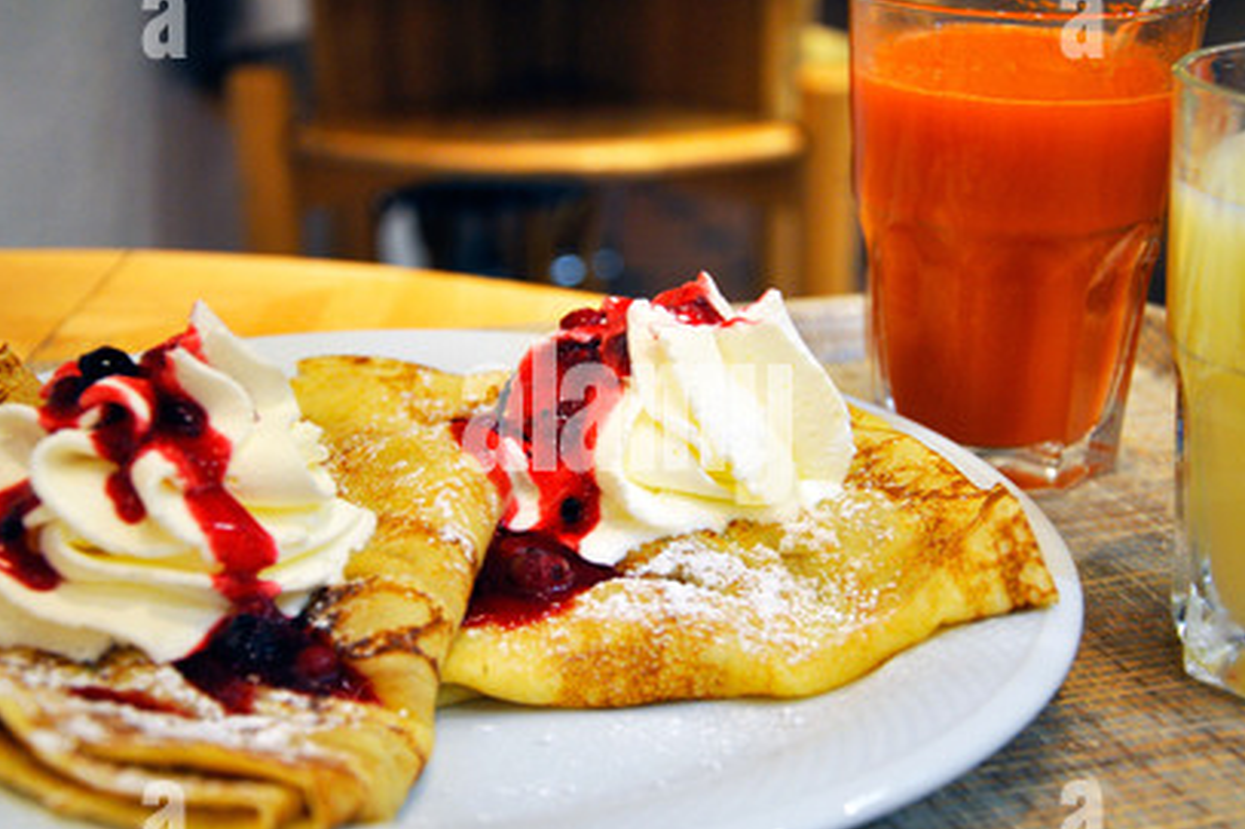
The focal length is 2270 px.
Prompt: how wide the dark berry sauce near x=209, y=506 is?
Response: Roughly 1.7 in

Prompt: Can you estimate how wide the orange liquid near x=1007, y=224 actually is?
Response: Roughly 2.9 in

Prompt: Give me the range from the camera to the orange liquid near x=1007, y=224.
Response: Roughly 22.2 in

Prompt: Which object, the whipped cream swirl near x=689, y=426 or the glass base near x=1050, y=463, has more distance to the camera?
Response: The glass base

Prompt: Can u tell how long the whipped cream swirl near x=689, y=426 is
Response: Roughly 2.9 in

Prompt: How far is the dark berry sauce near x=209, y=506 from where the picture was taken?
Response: Roughly 17.8 in

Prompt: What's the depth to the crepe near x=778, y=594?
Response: Roughly 18.8 in

